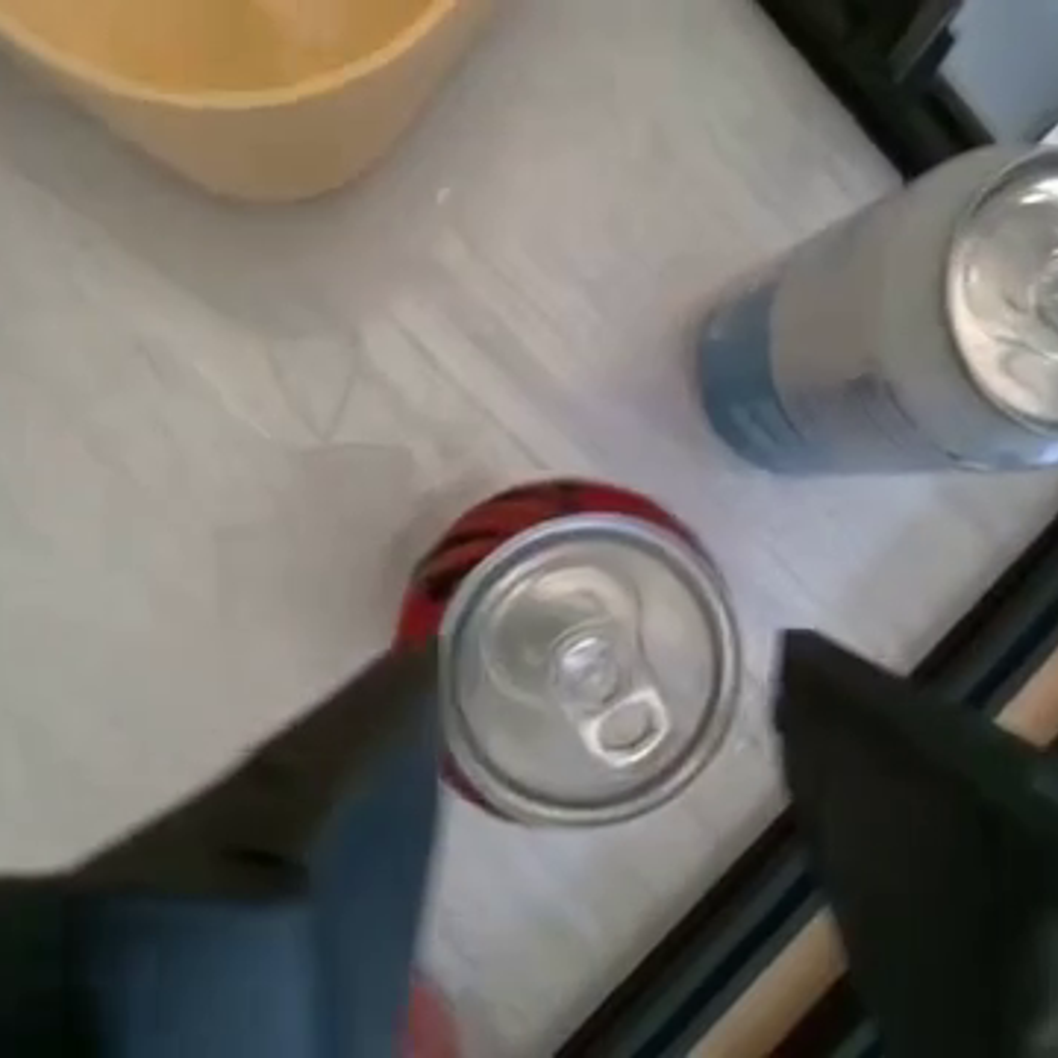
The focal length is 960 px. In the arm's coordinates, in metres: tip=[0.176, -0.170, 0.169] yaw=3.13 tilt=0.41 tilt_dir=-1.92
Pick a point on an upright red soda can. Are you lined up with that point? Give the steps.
Upright red soda can: pixel (586, 659)
Spot straight below the gripper: (564, 657)
Offset right in the picture ≈ 0.004 m
Offset up in the picture ≈ -0.001 m
Picture right, in the arm's axes = (cos(yaw), sin(yaw)) = (cos(3.13), sin(3.13)) = (-1.000, 0.012)
Picture up, in the arm's axes = (-sin(yaw), cos(yaw)) = (-0.012, -1.000)
Move = offset right × picture right + offset up × picture up = 0.004 × (-1.000, 0.012) + (-0.001) × (-0.012, -1.000) = (-0.004, 0.001) m
Goal = tip + move = (0.176, -0.170) + (-0.004, 0.001) = (0.172, -0.169) m
Distance to move = √((-0.004)² + 0.001²) = 0.004 m
Lined up (within 0.02 m)? 0.004 < 0.02, so yes
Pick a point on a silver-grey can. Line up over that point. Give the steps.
Silver-grey can: pixel (1003, 310)
Spot straight below the gripper: (564, 657)
Offset right in the picture ≈ 0.087 m
Offset up in the picture ≈ 0.061 m
Picture right, in the arm's axes = (cos(yaw), sin(yaw)) = (cos(3.13), sin(3.13)) = (-1.000, 0.012)
Picture up, in the arm's axes = (-sin(yaw), cos(yaw)) = (-0.012, -1.000)
Move = offset right × picture right + offset up × picture up = 0.087 × (-1.000, 0.012) + 0.061 × (-0.012, -1.000) = (-0.088, -0.060) m
Goal = tip + move = (0.176, -0.170) + (-0.088, -0.060) = (0.088, -0.230) m
Distance to move = √((-0.088)² + (-0.060)²) = 0.107 m
Lined up to begin with (within 0.02 m)? 0.107 ≥ 0.02, so no
